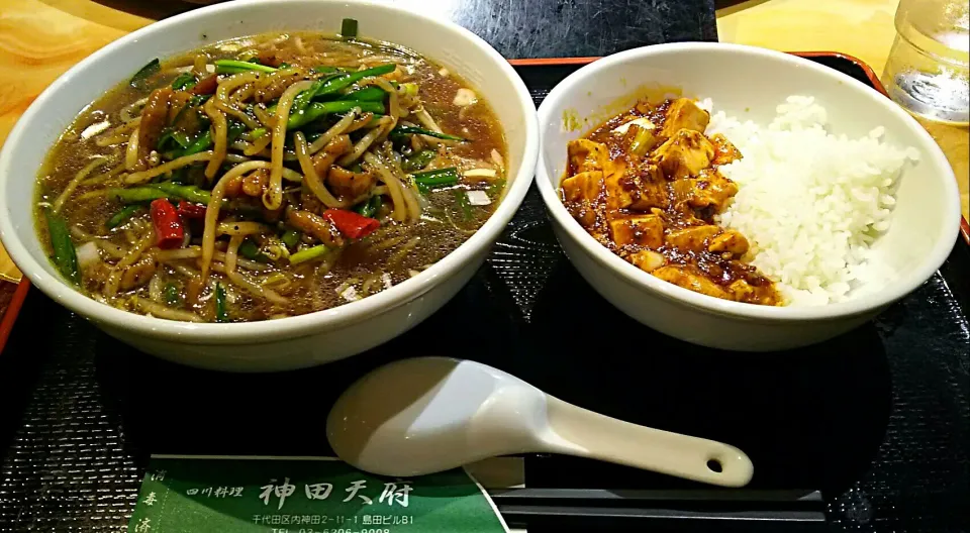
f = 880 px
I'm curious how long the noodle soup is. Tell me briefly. around 7.4in
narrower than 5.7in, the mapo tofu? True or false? true
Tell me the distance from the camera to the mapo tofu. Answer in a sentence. It's 15.8in away.
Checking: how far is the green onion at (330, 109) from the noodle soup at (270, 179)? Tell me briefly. Roughly 1.5in in a straight line.
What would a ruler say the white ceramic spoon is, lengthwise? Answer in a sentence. I make the white ceramic spoon about 6.1in.
